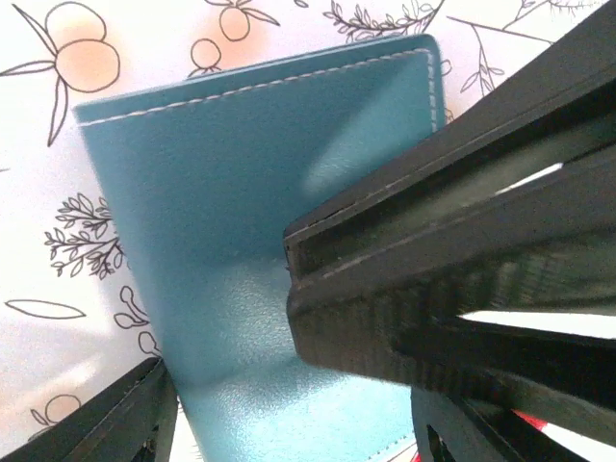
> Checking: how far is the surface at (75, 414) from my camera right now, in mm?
64
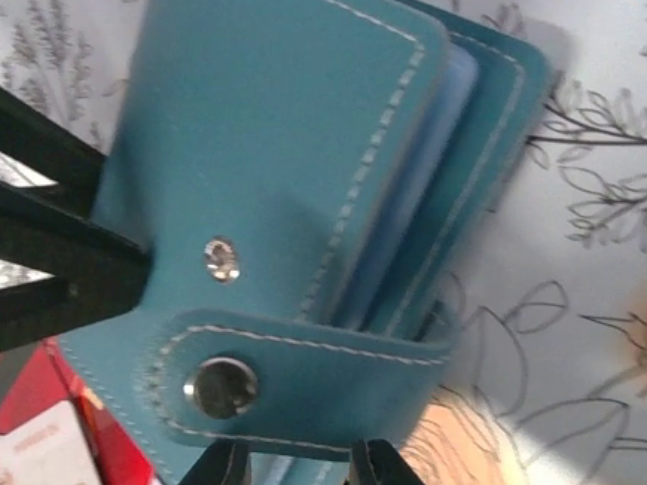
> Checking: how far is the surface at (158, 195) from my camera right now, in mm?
127
